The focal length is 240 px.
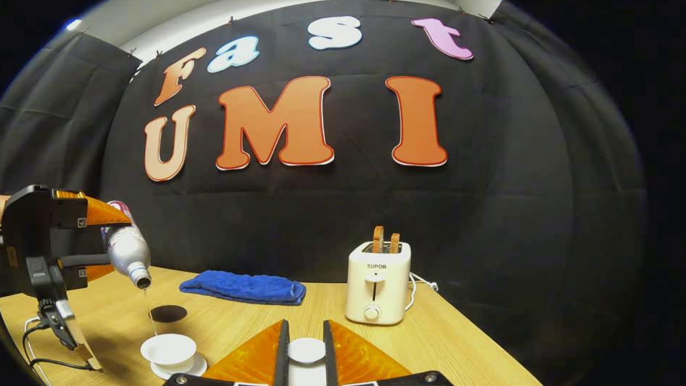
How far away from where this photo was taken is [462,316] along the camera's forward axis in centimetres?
36.4

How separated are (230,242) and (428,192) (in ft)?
1.94

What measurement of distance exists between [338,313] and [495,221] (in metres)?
0.49

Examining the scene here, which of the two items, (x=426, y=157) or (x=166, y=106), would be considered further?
(x=166, y=106)

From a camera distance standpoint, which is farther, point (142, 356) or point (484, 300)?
point (484, 300)

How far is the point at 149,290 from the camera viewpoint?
1.378ft

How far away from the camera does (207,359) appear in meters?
0.21

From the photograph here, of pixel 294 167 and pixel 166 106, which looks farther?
pixel 166 106

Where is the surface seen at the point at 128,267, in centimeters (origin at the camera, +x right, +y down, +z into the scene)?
(-26.3, 9.5, 17.4)

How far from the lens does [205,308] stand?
0.40 m

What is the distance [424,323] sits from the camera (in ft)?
1.18

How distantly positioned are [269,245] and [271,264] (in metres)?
0.07

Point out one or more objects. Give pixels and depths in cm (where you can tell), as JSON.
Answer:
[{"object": "wooden table", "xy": [459, 360], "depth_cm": 22.3}, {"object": "bottle", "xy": [128, 249], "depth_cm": 18.2}, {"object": "dark round coaster", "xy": [167, 313], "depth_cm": 32.8}, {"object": "folded blue cloth", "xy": [243, 287], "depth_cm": 50.9}, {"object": "cable", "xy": [50, 361]}, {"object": "open white teacup", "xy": [167, 349], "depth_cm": 15.0}]

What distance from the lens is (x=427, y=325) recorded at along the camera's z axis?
0.35 metres

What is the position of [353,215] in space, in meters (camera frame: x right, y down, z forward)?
(0.029, 0.065, 0.593)

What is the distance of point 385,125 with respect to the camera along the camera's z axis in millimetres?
565

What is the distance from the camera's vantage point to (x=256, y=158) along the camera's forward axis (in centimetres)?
61.8

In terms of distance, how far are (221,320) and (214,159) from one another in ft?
1.77
